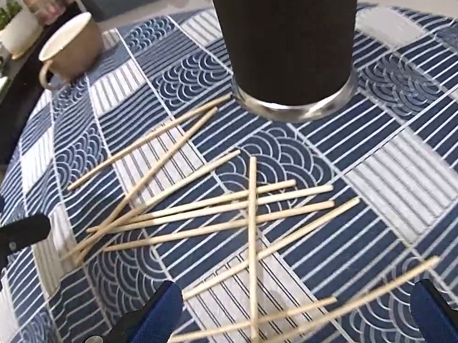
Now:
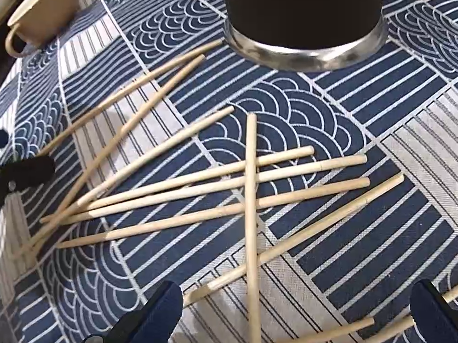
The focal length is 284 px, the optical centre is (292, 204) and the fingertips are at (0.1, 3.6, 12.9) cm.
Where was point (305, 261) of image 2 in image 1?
[288, 258]
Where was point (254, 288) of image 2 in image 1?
[253, 276]
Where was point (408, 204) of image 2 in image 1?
[362, 219]
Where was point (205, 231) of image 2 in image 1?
[220, 238]
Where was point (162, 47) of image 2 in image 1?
[183, 97]
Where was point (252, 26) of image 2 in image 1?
[251, 87]
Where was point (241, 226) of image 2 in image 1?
[246, 234]
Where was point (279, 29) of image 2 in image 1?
[271, 91]
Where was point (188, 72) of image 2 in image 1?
[205, 121]
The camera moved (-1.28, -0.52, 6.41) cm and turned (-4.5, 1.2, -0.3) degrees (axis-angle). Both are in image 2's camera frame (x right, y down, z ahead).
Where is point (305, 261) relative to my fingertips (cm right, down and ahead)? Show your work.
In image 1: (288, 258)
Lens distortion: small
Corrected for the turn = (288, 258) rotated by (4.5, -1.2, 0.3) degrees = (282, 235)
Parallax in y = 235 - 261 = -26 px
Pixels from centre = 235 - 204 = 31 px
Depth = (focal length * move down - pixels from centre * move ahead) / parallax = (284 * (-0.52) - 31 * 6.41) / (-26) = (-147.68 - 198.71) / (-26) = -346.39 / (-26) = 13.3 cm
Right of the camera = (x - centre x) * depth / focal length = (305 - 292) * 13.3 / 284 = 0.6 cm
Down from the camera = (y - centre y) * depth / focal length = (261 - 204) * 13.3 / 284 = 2.7 cm
From the fingertips = (right, down, depth) - fingertips = (0.6, 2.7, 13.3) - (0.1, 3.6, 12.9) = (0.5, -0.9, 0.4) cm
Between the fingers? maybe
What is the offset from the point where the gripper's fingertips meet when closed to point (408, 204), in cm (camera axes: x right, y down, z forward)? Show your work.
In image 1: (362, 219)
Lens distortion: too large to triangulate
Depth ≈ 13.5 cm
Right of the camera ≈ 5.8 cm
Down from the camera ≈ 0.0 cm
From the fingertips = (right, down, depth) - fingertips = (5.8, 0.0, 13.5) - (0.1, 3.6, 12.9) = (5.7, -3.6, 0.6) cm
Between the fingers? no
